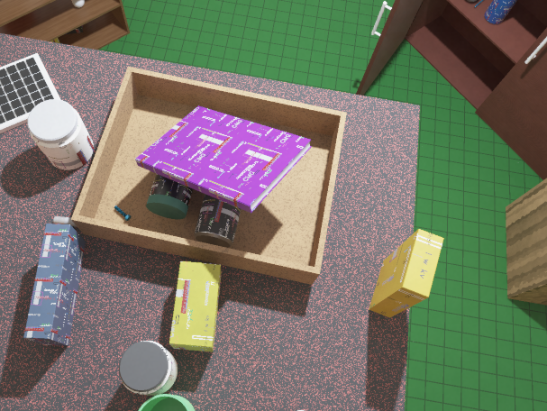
Which is closer to where the photo was taken from, the spot at pixel (150, 247) or the spot at pixel (434, 222)? Answer: Should be the spot at pixel (150, 247).
Give me the range from the camera to the jar at pixel (60, 134). (Unit: cm) Answer: Depth: 79.6 cm.
Is the spot at pixel (213, 56) nearer to the point the photo was taken from than the spot at pixel (80, 223)? Answer: Nope.
What's the camera's distance to the box at pixel (55, 286)? (Unit: cm) Answer: The box at pixel (55, 286) sits about 72.6 cm away.
